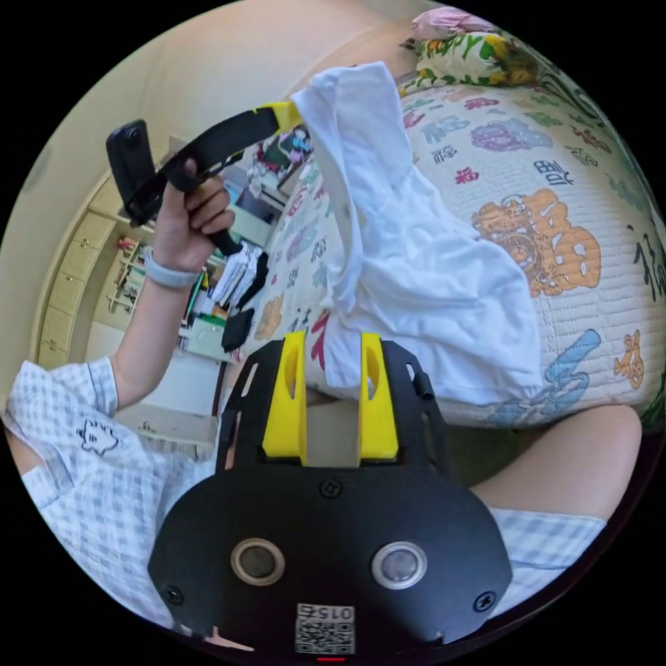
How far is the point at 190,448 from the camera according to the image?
165.1 centimetres

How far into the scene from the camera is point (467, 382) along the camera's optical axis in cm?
20.5

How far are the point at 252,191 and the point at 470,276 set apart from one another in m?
2.796

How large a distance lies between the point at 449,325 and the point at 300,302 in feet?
1.343

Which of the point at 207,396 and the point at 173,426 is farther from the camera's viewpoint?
the point at 207,396

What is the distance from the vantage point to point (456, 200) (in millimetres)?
249

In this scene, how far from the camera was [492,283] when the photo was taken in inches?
7.54

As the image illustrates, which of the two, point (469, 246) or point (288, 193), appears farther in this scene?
point (288, 193)

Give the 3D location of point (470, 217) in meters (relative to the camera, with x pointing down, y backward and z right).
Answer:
(-0.191, -0.226, 0.225)

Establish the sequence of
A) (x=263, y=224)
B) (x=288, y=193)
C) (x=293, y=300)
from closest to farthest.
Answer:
(x=293, y=300)
(x=288, y=193)
(x=263, y=224)

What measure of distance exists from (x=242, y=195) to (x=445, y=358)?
3.651m

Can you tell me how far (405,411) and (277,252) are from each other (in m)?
0.972

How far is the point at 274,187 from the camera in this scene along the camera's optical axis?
1926 mm

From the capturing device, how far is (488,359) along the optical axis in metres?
0.185

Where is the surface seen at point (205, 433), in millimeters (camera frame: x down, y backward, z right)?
(1351, -2222, -1756)

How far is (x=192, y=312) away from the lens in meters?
2.349

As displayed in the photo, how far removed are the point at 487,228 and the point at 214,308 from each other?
3066 millimetres

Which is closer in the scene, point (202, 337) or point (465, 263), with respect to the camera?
point (465, 263)

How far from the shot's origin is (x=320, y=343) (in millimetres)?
416

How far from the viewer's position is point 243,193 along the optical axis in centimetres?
249.9

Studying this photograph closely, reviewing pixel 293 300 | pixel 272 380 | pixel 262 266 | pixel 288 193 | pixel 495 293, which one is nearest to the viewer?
pixel 272 380

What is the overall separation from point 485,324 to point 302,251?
2.012ft

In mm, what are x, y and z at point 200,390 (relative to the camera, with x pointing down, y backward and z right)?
(881, -2759, -2155)
